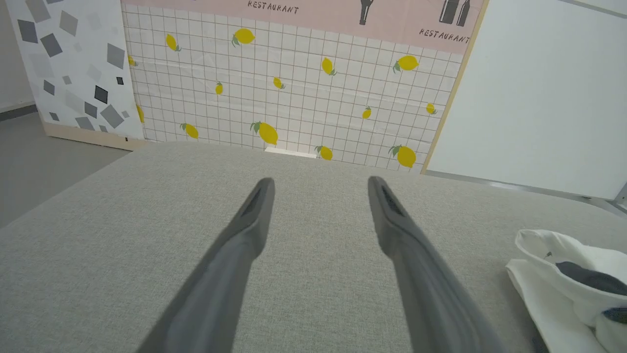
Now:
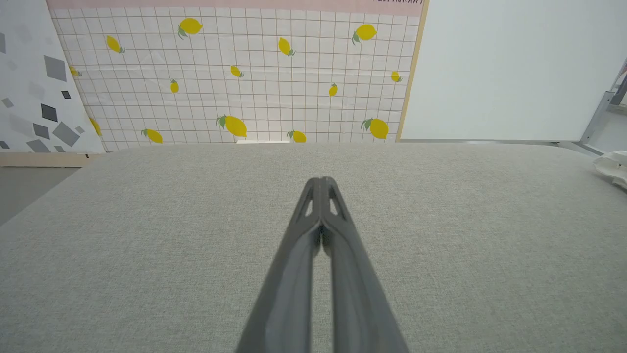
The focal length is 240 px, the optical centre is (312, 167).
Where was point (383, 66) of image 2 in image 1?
[419, 97]
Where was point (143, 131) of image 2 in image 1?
[182, 125]
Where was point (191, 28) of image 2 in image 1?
[244, 38]
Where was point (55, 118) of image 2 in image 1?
[105, 100]
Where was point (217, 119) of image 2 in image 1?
[252, 124]
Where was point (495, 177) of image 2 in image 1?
[525, 227]
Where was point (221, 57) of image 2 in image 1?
[267, 68]
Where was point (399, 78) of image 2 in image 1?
[434, 111]
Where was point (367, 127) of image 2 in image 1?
[394, 153]
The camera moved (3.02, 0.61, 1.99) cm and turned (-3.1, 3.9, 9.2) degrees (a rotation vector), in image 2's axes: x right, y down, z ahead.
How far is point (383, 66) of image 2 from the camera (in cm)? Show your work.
Match in image 1: (419, 97)
Lens distortion: small
With the camera's turn undone = (419, 97) rotated by (3.1, -3.9, -9.2) degrees = (388, 70)
Parallax in x = 388 - 383 = 5 px, too small to triangulate
Depth ~ 89.1 cm
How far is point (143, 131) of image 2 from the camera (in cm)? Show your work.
Match in image 1: (182, 125)
Lens distortion: small
With the camera's turn undone = (182, 125) rotated by (3.1, -3.9, -9.2) degrees = (152, 133)
Parallax in x = 152 - 143 = 9 px, too small to triangulate
Depth ~ 99.0 cm
